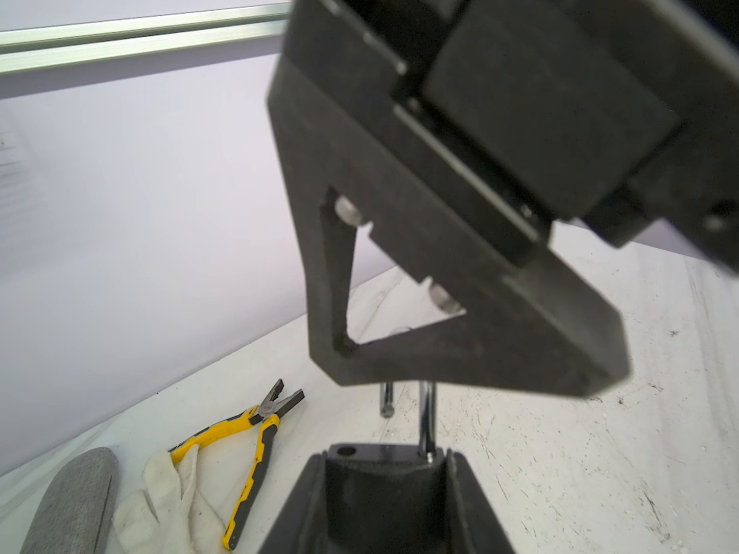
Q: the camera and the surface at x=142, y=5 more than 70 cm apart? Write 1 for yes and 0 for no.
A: 0
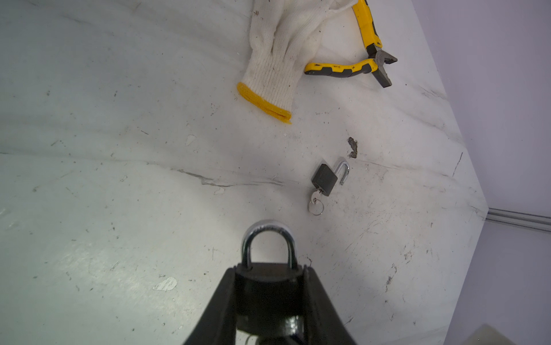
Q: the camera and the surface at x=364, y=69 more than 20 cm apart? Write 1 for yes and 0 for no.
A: 1
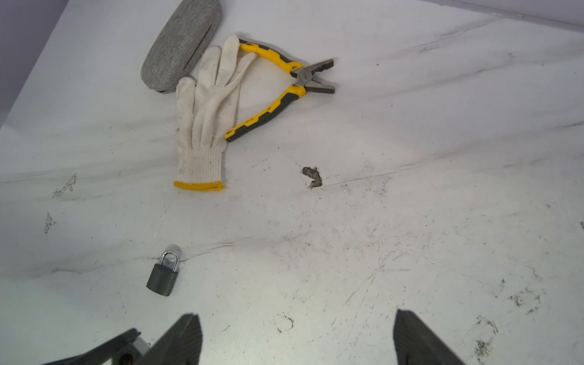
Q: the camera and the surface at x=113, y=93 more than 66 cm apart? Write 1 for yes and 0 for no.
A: 0
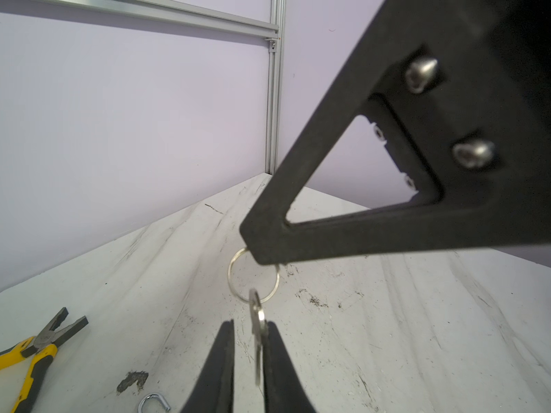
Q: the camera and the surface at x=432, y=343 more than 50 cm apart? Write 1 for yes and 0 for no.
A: 0
